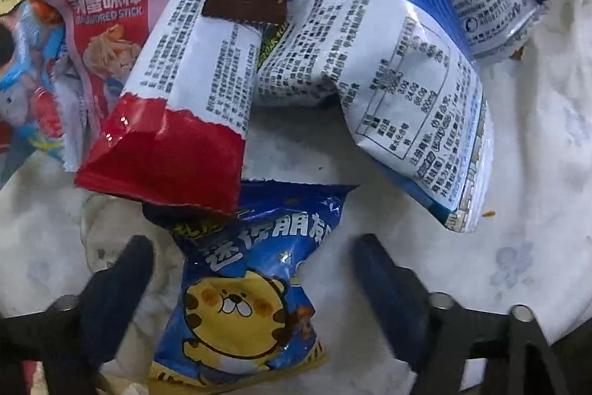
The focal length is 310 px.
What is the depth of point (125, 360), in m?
0.136
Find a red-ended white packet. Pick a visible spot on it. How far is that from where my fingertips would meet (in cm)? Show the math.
Where the fingertips would meet: at (256, 243), depth ≈ 12.9 cm
Red-ended white packet: at (169, 145), depth ≈ 7.5 cm
Forward = object depth - fingertip depth = 7.5 - 12.9 = -5.4 cm
Right of the fingertips ≈ -2.2 cm
Down from the fingertips ≈ -3.9 cm
Straight-line distance = √(forward² + right² + down²) = √((-5.4)² + (-2.2)² + (-3.9)²) = 7.0 cm
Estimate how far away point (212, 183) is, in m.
0.079
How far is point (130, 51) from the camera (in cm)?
10.6
